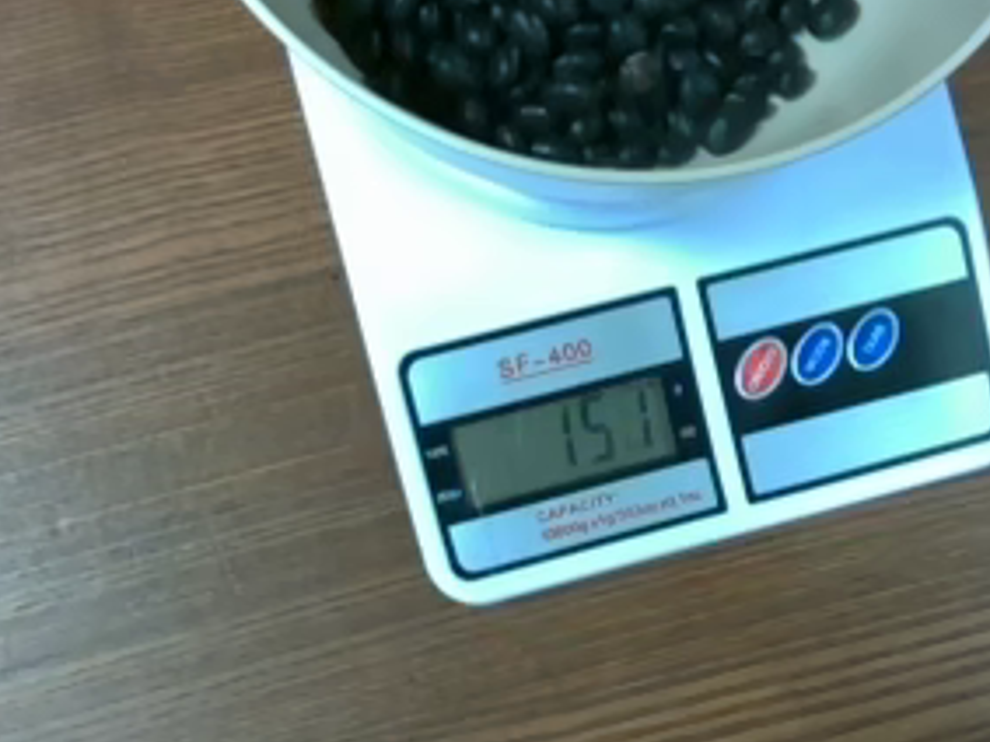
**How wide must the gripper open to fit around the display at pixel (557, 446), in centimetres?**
2.1 centimetres

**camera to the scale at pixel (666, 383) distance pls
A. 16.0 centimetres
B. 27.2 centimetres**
B. 27.2 centimetres

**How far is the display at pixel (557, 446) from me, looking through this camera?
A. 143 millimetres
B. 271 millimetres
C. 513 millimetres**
B. 271 millimetres

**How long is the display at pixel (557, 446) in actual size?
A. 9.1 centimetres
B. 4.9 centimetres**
B. 4.9 centimetres

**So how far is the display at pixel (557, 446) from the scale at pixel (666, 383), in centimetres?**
3.0 centimetres

